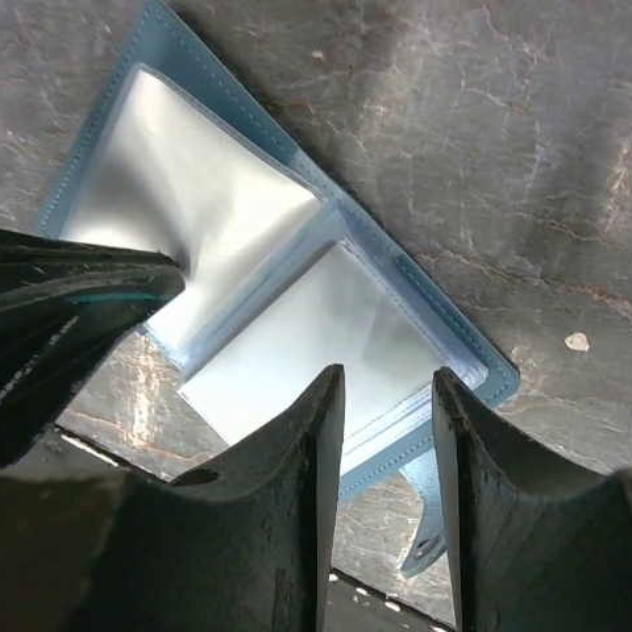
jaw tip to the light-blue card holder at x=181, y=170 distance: 89 millimetres
